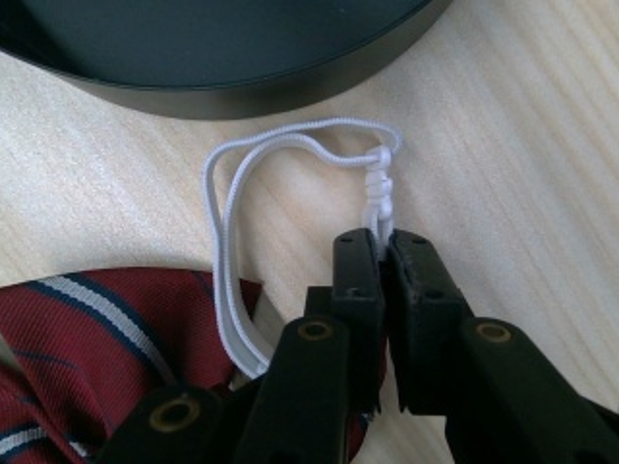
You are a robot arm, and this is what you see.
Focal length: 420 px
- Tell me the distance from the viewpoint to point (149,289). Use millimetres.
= 103
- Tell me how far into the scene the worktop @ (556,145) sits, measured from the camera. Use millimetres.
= 112
